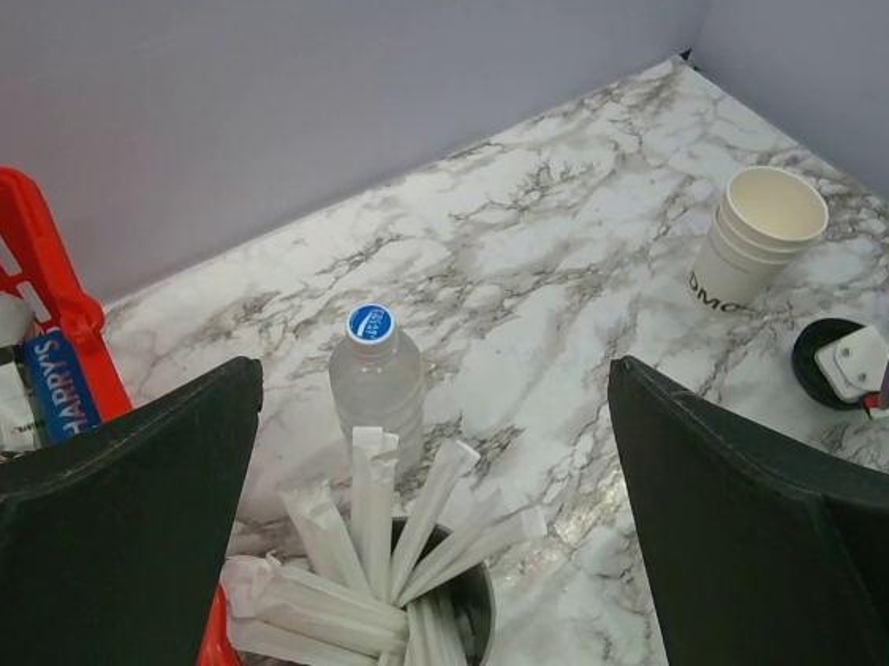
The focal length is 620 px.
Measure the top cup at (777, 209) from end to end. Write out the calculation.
Real size ≈ 8.8 cm
Edge pixels: (726, 188), (824, 230)
Size in the image = sqrt((824 - 726)^2 + (230 - 188)^2) = 107 px
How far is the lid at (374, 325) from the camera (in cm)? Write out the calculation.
Real size ≈ 2.7 cm
Edge pixels: (347, 325), (393, 325)
Size in the image = 393 - 347 = 46 px
Depth = focal length * real size / size in the image = 620 * 2.7 / 46 = 36.4 cm
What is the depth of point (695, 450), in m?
0.096
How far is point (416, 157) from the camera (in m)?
0.738
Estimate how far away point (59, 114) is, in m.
0.460
